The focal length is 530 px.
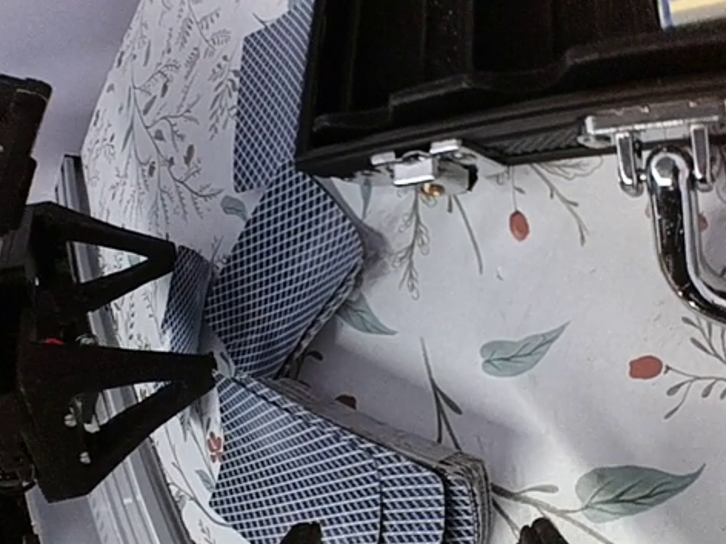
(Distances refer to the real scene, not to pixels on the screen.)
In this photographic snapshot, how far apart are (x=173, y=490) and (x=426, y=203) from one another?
0.223m

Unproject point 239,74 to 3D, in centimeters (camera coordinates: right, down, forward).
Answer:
(-6.4, -10.0, 24.9)

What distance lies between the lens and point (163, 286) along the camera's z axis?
28.7 centimetres

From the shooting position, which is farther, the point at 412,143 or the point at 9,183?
the point at 9,183

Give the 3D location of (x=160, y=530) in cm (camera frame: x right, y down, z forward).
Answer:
(-12.9, 16.0, 28.5)

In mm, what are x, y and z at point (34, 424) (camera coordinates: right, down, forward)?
(-120, 54, 160)

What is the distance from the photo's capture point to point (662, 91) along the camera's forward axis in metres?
0.077

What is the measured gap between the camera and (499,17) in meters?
0.122

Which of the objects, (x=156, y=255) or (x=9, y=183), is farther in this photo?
(x=156, y=255)

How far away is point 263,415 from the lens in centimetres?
16.4

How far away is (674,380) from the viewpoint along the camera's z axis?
10.0 cm

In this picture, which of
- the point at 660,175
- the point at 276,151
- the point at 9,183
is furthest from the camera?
the point at 276,151

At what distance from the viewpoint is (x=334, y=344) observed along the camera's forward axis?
0.179 meters

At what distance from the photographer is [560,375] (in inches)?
4.75

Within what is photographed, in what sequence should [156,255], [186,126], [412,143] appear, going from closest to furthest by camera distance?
[412,143] < [156,255] < [186,126]

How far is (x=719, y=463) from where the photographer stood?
90mm

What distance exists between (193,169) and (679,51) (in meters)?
0.249

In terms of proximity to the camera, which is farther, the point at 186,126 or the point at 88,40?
the point at 88,40

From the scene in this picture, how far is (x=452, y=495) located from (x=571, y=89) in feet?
0.314

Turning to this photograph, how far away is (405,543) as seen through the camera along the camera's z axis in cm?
12.5

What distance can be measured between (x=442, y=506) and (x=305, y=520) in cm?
5.1

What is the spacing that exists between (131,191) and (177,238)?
98 mm

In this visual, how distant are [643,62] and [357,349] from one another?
124 mm
